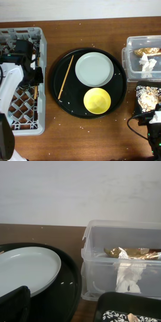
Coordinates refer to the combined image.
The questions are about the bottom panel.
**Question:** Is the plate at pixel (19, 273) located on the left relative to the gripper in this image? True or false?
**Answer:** true

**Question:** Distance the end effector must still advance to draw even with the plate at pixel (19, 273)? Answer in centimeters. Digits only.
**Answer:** 21.4

